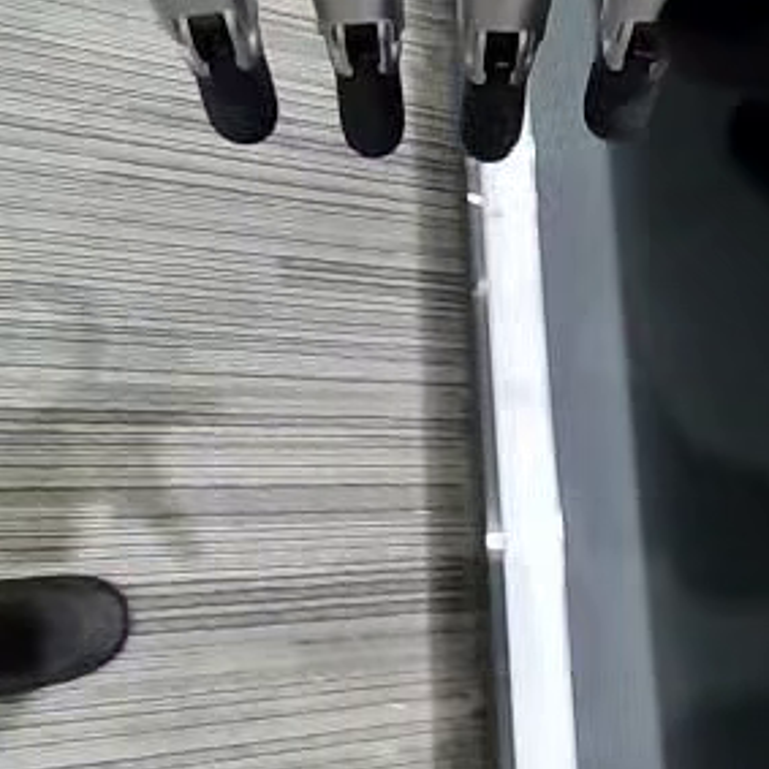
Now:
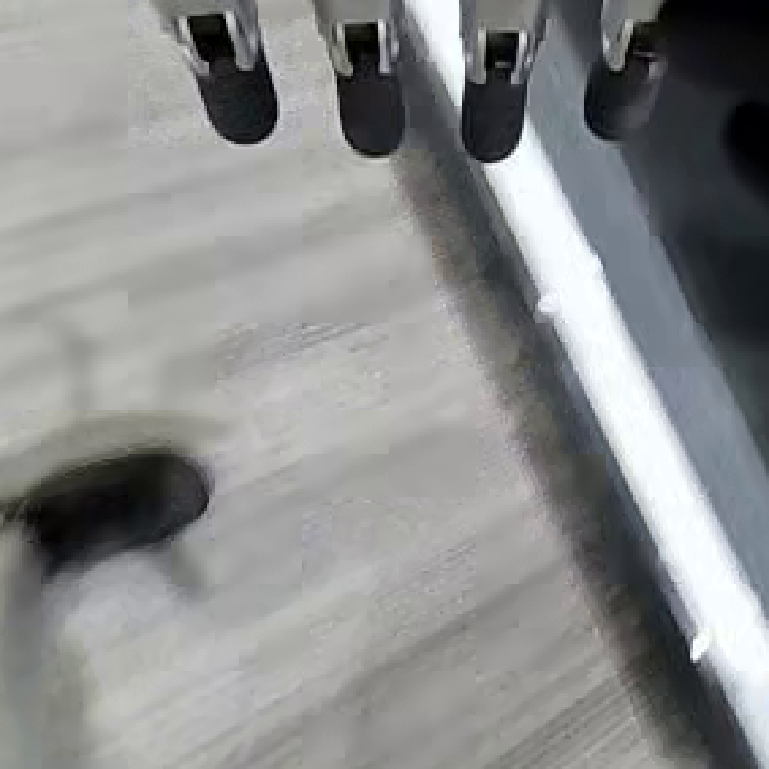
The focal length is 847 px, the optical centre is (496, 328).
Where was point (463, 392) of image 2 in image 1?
[391, 720]
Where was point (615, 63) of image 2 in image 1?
on the gripper
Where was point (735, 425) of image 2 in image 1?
out of view
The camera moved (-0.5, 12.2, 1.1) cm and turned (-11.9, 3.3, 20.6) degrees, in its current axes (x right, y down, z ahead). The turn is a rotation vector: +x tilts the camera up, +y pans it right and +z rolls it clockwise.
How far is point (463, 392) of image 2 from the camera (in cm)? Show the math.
Match in image 1: (391, 720)
Lens distortion: small
Without the rotation = (391, 720) rotated by (11.9, -3.3, -20.6) degrees = (457, 546)
Disparity in y = 546 - 392 = 154 px
Pixels from centre = 546 - 328 = 218 px
Depth = (focal length * move down - pixels from centre * move ahead) / disparity = (847 * 12.2 - 218 * 1.1) / 154 = (10333.4 - 239.8) / 154 = 10093.6 / 154 = 65.5 cm
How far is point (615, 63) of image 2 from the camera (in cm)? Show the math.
Match in image 1: it moves with the camera, so can't triangulate
Depth ~ 14.1 cm
